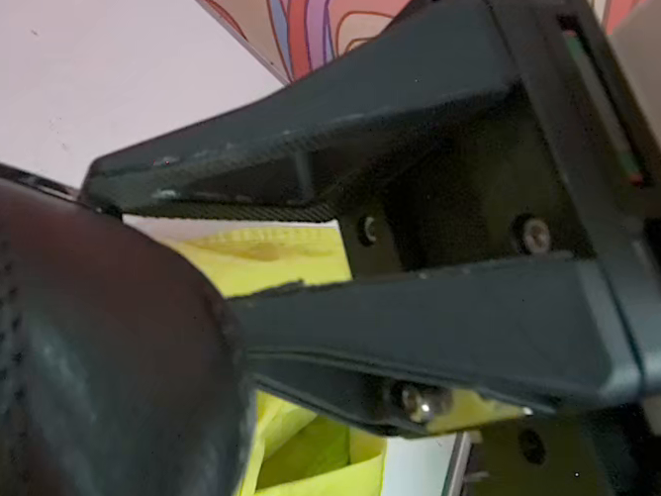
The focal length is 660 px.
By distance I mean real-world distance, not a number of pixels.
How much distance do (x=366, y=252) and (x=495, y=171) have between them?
0.040 meters

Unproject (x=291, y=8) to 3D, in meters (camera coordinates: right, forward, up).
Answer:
(-0.045, 0.769, 0.263)

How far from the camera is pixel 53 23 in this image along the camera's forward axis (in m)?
0.589

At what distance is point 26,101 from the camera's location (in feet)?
1.755

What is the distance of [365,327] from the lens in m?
0.116

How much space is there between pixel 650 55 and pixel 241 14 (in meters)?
0.717

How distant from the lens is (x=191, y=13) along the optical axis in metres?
0.715

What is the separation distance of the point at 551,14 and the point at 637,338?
0.057 meters

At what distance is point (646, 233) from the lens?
0.134 m

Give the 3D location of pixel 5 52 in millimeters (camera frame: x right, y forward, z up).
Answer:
(-292, 540, 164)

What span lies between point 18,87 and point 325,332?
52.1 centimetres

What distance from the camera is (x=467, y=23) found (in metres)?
0.132

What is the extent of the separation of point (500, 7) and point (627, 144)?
0.103 ft

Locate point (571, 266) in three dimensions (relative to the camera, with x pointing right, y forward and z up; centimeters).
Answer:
(3.6, 12.3, -0.2)

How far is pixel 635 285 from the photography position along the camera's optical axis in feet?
0.413

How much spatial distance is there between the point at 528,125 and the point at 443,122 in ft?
0.046

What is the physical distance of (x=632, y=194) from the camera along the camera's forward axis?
132mm

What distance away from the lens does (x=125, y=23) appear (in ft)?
2.132
